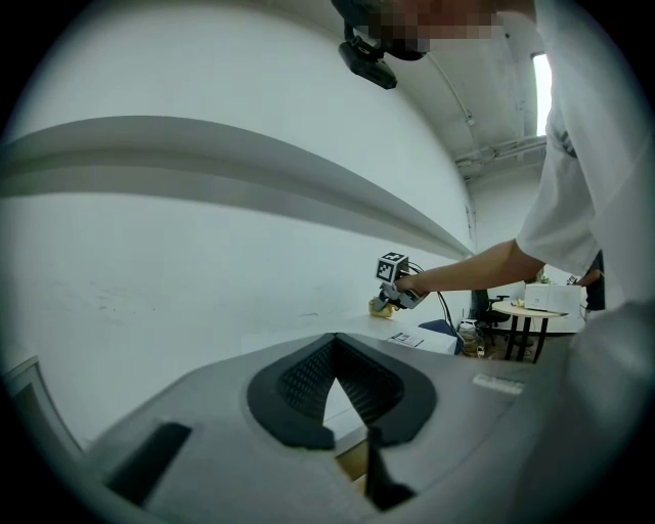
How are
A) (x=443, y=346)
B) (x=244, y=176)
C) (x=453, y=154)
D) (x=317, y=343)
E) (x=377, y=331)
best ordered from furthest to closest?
(x=453, y=154) → (x=244, y=176) → (x=377, y=331) → (x=443, y=346) → (x=317, y=343)

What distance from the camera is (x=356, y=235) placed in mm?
695

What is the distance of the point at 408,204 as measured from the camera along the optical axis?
723 millimetres

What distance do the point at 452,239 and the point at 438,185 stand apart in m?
0.557

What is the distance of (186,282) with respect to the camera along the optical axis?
0.345m

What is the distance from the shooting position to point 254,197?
18.20 inches

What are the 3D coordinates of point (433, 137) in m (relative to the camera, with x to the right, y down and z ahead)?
(1.268, -1.506, 1.376)

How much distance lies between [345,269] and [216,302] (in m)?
0.483

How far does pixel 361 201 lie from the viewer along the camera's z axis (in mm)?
725

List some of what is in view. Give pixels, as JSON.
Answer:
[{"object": "microwave", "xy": [410, 338]}]

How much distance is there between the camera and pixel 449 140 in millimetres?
1720

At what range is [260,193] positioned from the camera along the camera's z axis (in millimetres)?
474

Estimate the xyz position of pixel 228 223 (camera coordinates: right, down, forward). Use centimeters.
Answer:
(-30.8, -11.4, 41.8)

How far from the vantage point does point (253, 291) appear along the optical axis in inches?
17.62

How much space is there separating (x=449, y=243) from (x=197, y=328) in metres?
2.032

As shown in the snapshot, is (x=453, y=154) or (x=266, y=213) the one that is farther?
(x=453, y=154)

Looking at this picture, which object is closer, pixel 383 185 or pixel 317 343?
pixel 317 343

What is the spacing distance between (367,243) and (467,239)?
1.861 m
